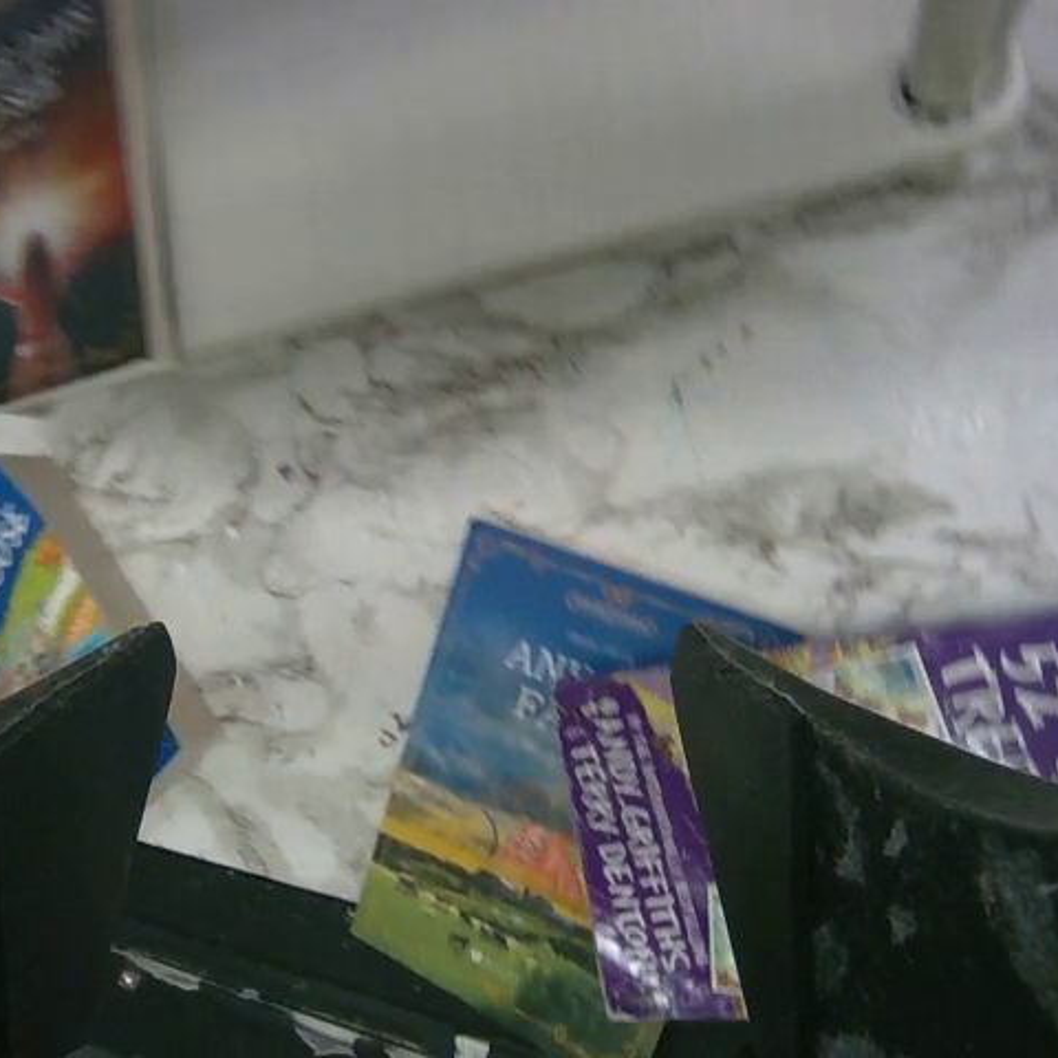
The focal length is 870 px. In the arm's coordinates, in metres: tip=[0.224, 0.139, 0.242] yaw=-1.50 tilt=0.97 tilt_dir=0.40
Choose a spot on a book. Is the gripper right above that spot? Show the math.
Book: at (472, 893)
Where the gripper would land: (671, 595)
Offset right in the picture: about -0.091 m
Offset up in the picture: about -0.134 m
Picture right, in the arm's axes = (cos(yaw), sin(yaw)) = (cos(-1.50), sin(-1.50)) = (0.071, -0.997)
Picture up, in the arm's axes = (-sin(yaw), cos(yaw)) = (0.997, 0.071)
Move = offset right * picture right + offset up * picture up = -0.091 * (0.071, -0.997) + (-0.134) * (0.997, 0.071) = (-0.140, 0.081) m
Goal = tip + move = (0.224, 0.139) + (-0.140, 0.081) = (0.084, 0.220) m
Length of the move = sqrt((-0.140)^2 + 0.081^2) = 0.162 m
Lined up (within 0.02 m)? 0.162 >= 0.02, so no
